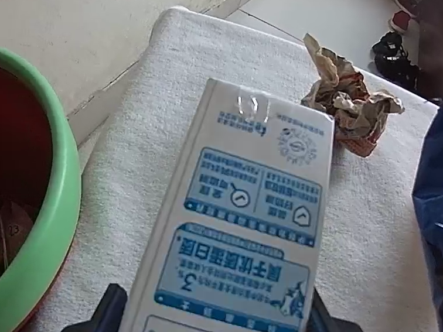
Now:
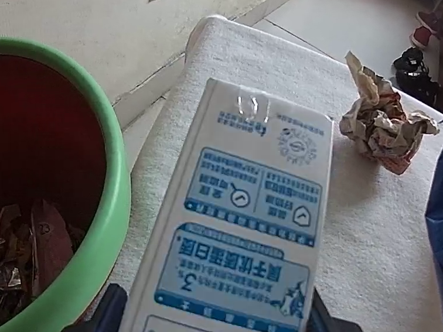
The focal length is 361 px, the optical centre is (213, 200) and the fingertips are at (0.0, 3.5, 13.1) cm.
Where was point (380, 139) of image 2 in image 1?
[341, 121]
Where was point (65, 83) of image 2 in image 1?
[18, 84]
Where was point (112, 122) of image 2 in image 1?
[59, 119]
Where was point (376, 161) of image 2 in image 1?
[340, 144]
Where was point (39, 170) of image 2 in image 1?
[4, 172]
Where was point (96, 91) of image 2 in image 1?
[45, 89]
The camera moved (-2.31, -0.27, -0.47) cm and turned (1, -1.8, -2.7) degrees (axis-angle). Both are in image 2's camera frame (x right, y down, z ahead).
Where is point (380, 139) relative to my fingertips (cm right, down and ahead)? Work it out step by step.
In image 1: (341, 121)
Lens distortion: too large to triangulate
Depth by eye ≈ 24.8 cm
Right of the camera ≈ 12.6 cm
Down from the camera ≈ -4.5 cm
From the fingertips = (right, down, depth) - fingertips = (12.6, -4.5, 24.8) - (0.0, 3.5, 13.1) = (12.6, -8.0, 11.7) cm
Between the fingers? no
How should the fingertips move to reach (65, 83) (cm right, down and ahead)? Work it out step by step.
In image 1: (18, 84)
Lens distortion: too large to triangulate
Depth by eye ≈ 22.6 cm
Right of the camera ≈ -10.2 cm
Down from the camera ≈ -8.1 cm
From the fingertips = (right, down, depth) - fingertips = (-10.2, -8.1, 22.6) - (0.0, 3.5, 13.1) = (-10.2, -11.6, 9.5) cm
Between the fingers? no
